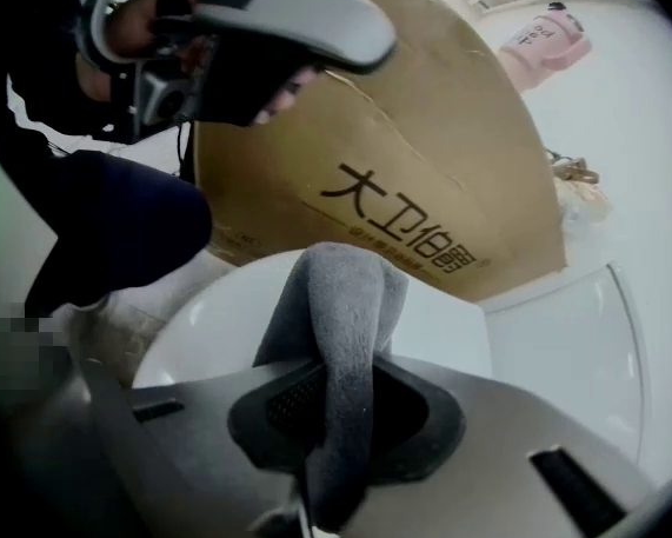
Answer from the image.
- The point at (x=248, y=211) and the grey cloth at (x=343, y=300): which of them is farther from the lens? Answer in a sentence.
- In terms of distance to the camera, between the point at (x=248, y=211) and the grey cloth at (x=343, y=300) the larger belongs to the point at (x=248, y=211).
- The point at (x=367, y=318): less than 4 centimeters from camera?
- no
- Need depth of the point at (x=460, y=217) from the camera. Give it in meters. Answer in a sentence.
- The z-distance from the camera to the point at (x=460, y=217) is 0.243 meters.
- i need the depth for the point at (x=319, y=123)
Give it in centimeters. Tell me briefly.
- The depth of the point at (x=319, y=123) is 17.2 centimeters.
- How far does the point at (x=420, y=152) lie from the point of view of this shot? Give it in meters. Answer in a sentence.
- From the lens, the point at (x=420, y=152) is about 0.177 meters away.
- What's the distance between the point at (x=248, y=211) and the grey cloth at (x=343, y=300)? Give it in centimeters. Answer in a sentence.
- The 3D distance between the point at (x=248, y=211) and the grey cloth at (x=343, y=300) comes to 30.0 centimeters.
